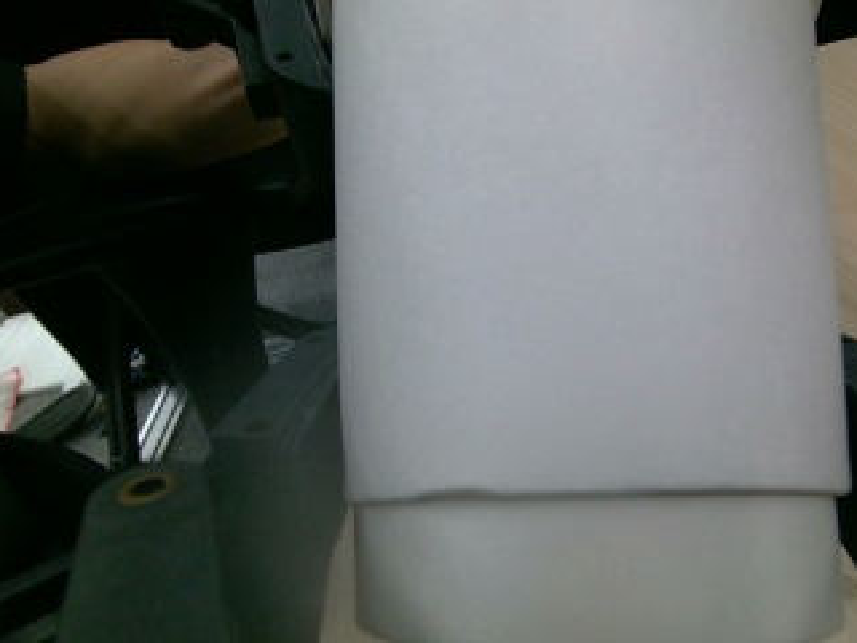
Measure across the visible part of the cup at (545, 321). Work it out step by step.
Real span ≈ 6.1 cm
Opposite edges: (338, 325), (836, 317)
Apparent span = √((836 - 338)² + (325 - 317)²) = 498 px
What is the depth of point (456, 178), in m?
0.06
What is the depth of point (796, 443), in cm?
6.3
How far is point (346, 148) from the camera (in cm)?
7.3
